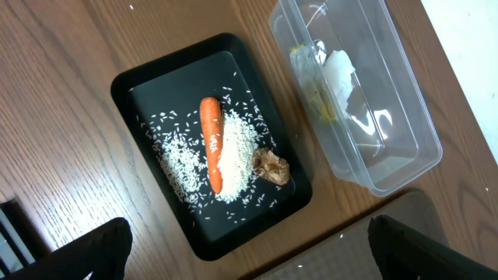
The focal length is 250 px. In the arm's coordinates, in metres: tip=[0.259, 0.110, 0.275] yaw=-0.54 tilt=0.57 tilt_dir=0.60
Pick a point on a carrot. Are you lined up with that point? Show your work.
Carrot: pixel (210, 112)
Where the gripper would land: (199, 172)
Error right in the image ≈ 0.011 m
Error up in the image ≈ 0.086 m
Image right, in the arm's axes = (cos(yaw), sin(yaw)) = (cos(-0.54), sin(-0.54)) = (0.858, -0.514)
Image up, in the arm's axes = (-sin(yaw), cos(yaw)) = (0.514, 0.858)
Move = error right × image right + error up × image up = 0.011 × (0.858, -0.514) + 0.086 × (0.514, 0.858) = (0.054, 0.068) m
New position = tip + move = (0.259, 0.110) + (0.054, 0.068) = (0.313, 0.178) m
Length of the move = √(0.054² + 0.068²) = 0.087 m
Lined up (within 0.02 m)? 0.087 ≥ 0.02, so no
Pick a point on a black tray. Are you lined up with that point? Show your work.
Black tray: pixel (165, 85)
Where the gripper would land: (199, 172)
Error right in the image ≈ -0.051 m
Error up in the image ≈ 0.124 m
Image right, in the arm's axes = (cos(yaw), sin(yaw)) = (cos(-0.54), sin(-0.54)) = (0.858, -0.514)
Image up, in the arm's axes = (-sin(yaw), cos(yaw)) = (0.514, 0.858)
Move = error right × image right + error up × image up = -0.051 × (0.858, -0.514) + 0.124 × (0.514, 0.858) = (0.020, 0.133) m
New position = tip + move = (0.259, 0.110) + (0.020, 0.133) = (0.279, 0.243) m
Length of the move = √(0.020² + 0.133²) = 0.134 m
Lined up (within 0.02 m)? 0.134 ≥ 0.02, so no
